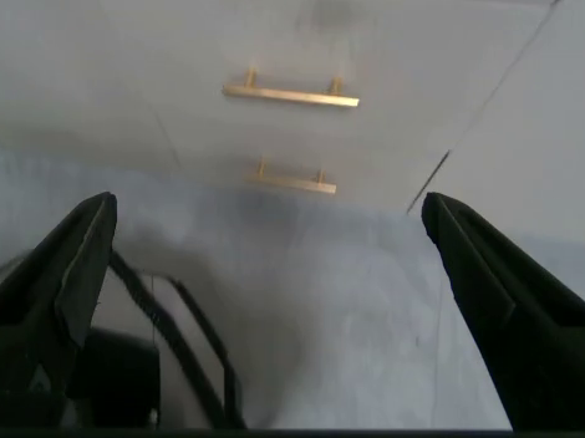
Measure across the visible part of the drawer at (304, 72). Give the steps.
True span ≈ 35.7 cm
Opposite edges: (130, 72), (503, 72)
Apparent span = 503 - 130 = 373 px
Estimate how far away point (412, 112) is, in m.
0.40
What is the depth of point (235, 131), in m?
0.51
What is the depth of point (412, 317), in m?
0.71
